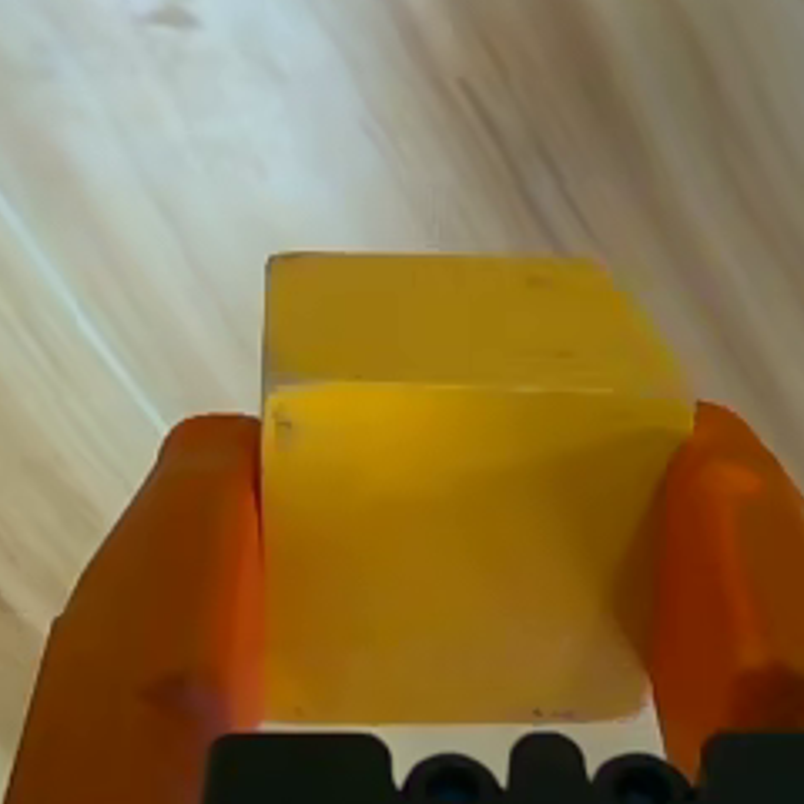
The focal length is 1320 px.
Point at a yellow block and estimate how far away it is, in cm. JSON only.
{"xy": [477, 413], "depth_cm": 12.4}
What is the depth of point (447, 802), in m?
0.079
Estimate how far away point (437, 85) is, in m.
0.262
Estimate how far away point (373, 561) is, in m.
0.131
